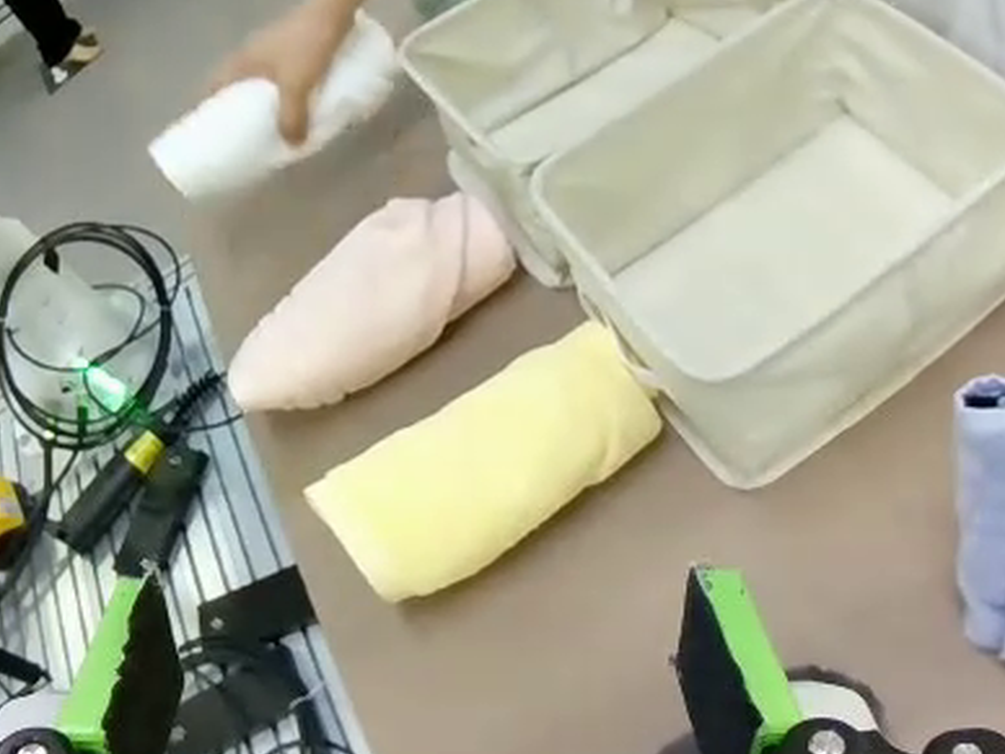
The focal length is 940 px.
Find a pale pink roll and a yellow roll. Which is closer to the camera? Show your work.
Pale pink roll: at (420, 262), depth ≈ 70.1 cm
Yellow roll: at (454, 488), depth ≈ 57.5 cm
Comparison: 57.5 < 70.1
Answer: yellow roll
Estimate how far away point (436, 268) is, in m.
0.702
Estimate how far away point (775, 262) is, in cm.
65.3
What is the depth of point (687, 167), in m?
0.668
